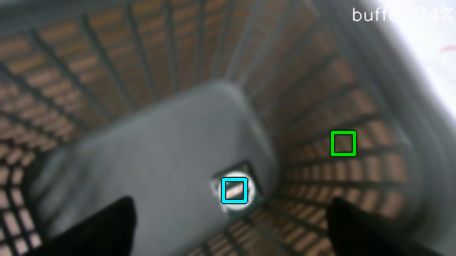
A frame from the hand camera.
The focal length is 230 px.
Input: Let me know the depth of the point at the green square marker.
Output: ~26.4 cm
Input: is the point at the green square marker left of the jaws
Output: no
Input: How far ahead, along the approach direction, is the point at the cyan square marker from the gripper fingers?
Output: ~20.8 cm
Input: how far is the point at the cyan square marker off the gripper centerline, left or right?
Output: right by 0.8 cm
